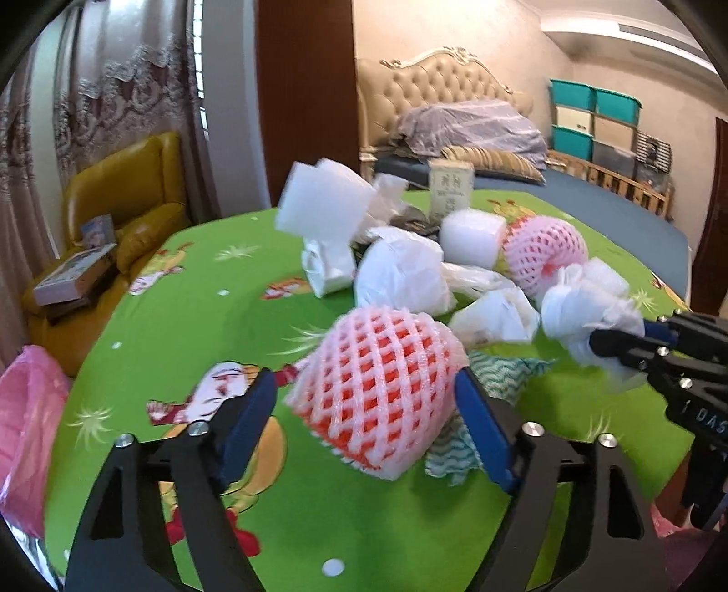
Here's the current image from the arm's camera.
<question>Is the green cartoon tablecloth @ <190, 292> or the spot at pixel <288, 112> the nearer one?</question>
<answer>green cartoon tablecloth @ <190, 292></answer>
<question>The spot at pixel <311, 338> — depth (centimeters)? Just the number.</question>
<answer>21.6</answer>
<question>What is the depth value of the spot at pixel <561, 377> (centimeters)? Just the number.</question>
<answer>16.6</answer>
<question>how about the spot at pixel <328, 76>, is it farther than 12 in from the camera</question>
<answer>yes</answer>
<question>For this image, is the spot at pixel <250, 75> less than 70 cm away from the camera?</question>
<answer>no</answer>
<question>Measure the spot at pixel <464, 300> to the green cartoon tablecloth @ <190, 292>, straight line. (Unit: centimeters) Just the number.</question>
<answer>29.3</answer>
